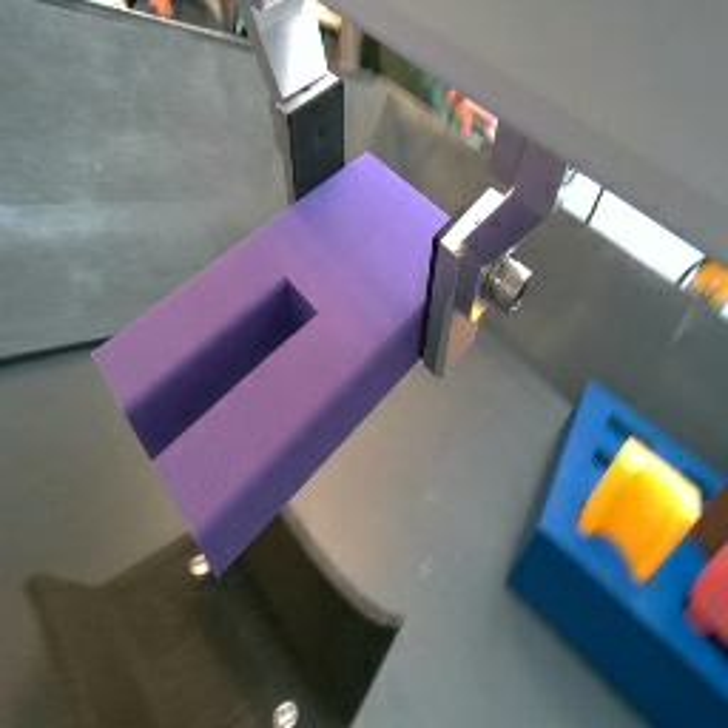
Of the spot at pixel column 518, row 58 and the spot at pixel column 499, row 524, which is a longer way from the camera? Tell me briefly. The spot at pixel column 499, row 524 is farther.
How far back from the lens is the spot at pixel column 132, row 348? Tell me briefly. It's 11.2 centimetres away.
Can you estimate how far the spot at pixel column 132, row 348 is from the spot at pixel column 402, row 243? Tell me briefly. They're about 7.6 centimetres apart.
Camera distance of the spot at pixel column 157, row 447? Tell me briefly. 11.6 centimetres or so.
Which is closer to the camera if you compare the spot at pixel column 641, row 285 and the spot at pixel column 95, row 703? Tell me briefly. The spot at pixel column 95, row 703 is the nearer one.
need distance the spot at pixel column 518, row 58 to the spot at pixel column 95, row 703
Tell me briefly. Somewhere around 21.2 centimetres.
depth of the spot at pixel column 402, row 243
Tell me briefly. I'd say 13.0 centimetres.
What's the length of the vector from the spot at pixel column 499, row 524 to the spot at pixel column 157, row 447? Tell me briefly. Straight line: 31.1 centimetres.
